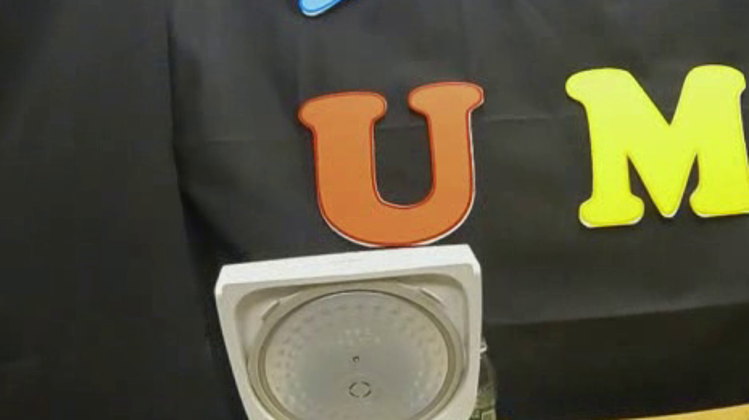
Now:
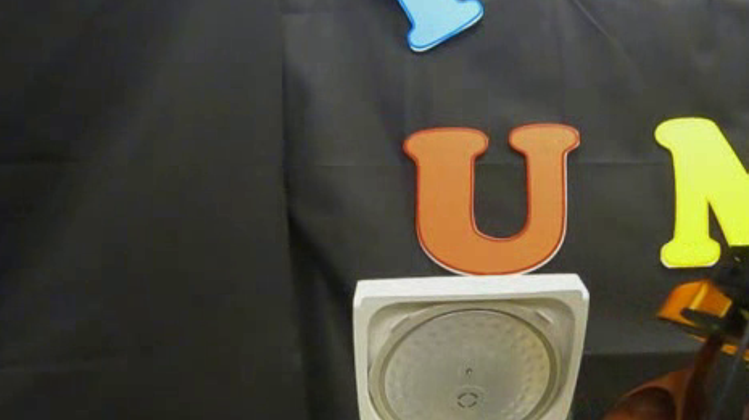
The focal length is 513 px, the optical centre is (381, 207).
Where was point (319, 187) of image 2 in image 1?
[215, 165]
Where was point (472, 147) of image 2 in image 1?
[371, 111]
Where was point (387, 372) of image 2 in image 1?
[267, 363]
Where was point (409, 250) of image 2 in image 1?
[311, 224]
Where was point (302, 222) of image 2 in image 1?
[197, 202]
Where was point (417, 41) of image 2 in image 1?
[309, 5]
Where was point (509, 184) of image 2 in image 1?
[411, 148]
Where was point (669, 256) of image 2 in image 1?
[588, 215]
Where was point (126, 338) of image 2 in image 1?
[28, 340]
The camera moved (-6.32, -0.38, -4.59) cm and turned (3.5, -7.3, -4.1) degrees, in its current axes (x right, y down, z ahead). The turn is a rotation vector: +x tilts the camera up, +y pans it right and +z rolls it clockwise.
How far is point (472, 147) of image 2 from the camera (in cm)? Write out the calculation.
Match in image 1: (371, 111)
Lens distortion: too large to triangulate
Depth ≈ 91.9 cm
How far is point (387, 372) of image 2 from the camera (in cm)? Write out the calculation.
Match in image 1: (267, 363)
Lens distortion: too large to triangulate
Depth ≈ 47.1 cm
